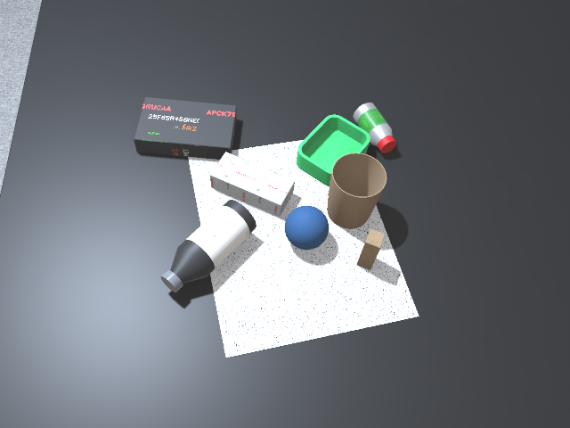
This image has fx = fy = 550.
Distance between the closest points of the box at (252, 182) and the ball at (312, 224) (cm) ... 2.0 centimeters
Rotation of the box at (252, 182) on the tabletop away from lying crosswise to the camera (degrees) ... 25 degrees
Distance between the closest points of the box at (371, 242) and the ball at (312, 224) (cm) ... 5.5 centimeters
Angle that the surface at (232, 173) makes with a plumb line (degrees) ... 90 degrees
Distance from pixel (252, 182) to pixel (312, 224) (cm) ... 12.8 centimeters
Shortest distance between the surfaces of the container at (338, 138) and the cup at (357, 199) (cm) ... 1.3 centimeters
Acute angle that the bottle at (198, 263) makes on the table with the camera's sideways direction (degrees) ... 51 degrees
